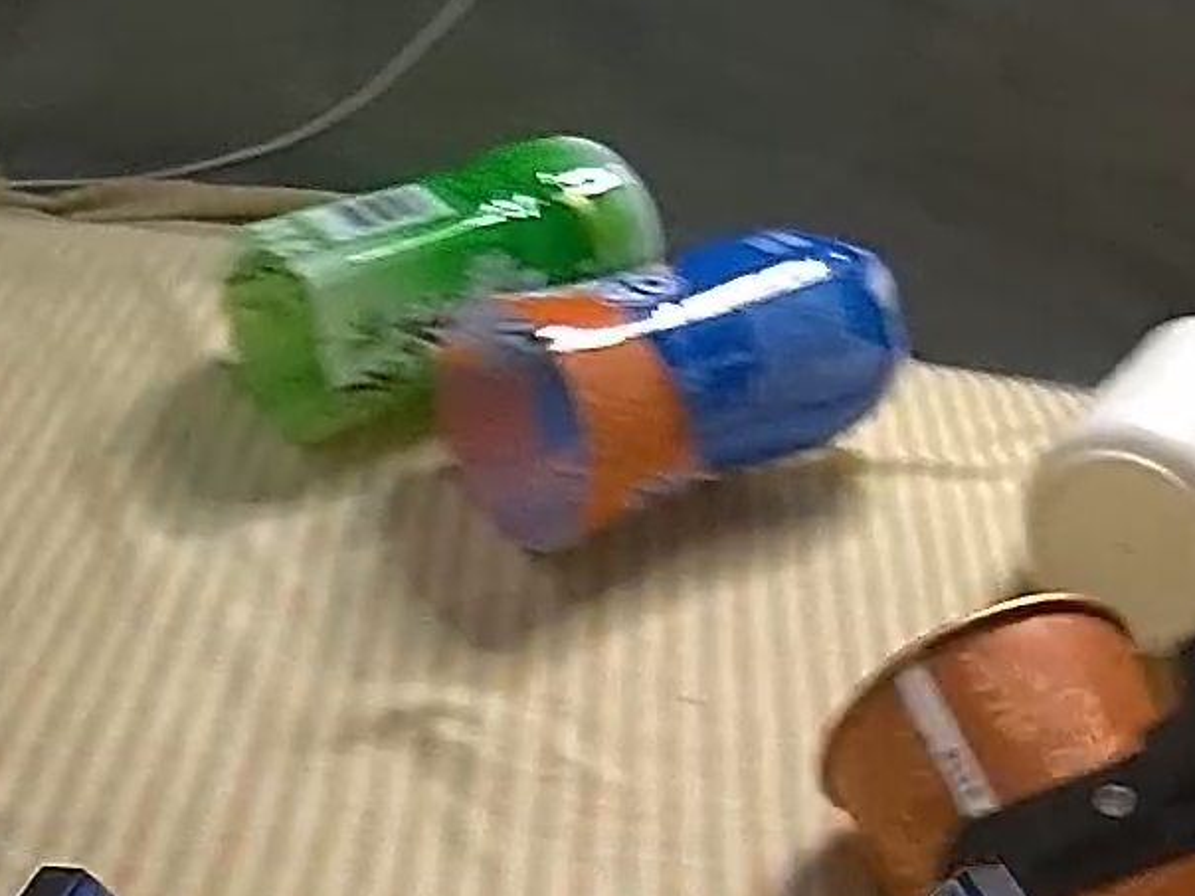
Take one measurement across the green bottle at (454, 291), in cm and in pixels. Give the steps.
Real span ≈ 13.5 cm
Endpoints: (222, 360), (664, 230)
Apparent span = √((664 - 222)² + (360 - 230)²) = 461 px
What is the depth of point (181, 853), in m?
0.233
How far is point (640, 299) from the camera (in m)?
0.300
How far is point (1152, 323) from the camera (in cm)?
47.4
